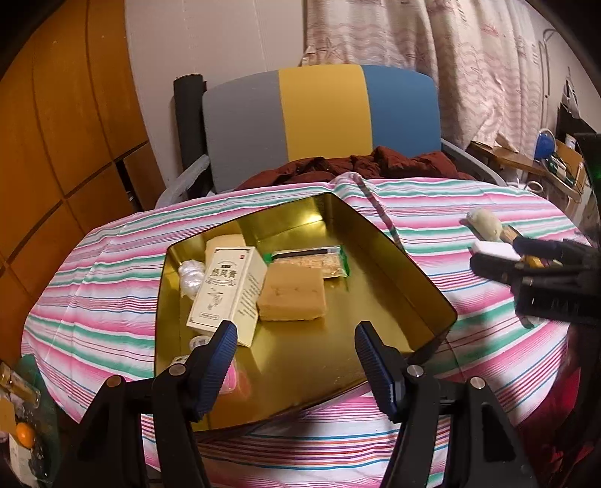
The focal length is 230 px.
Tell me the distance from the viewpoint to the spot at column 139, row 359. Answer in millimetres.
Roughly 229 millimetres.
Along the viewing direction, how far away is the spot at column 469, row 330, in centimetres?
Roughly 20.1 centimetres from the viewpoint.
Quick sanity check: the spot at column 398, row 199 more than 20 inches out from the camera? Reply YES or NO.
NO.
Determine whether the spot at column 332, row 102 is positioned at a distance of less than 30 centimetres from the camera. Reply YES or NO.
NO.
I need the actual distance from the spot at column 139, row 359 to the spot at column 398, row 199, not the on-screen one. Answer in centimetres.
They're about 51.8 centimetres apart.
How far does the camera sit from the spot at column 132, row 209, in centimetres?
Roughly 99.4 centimetres from the viewpoint.
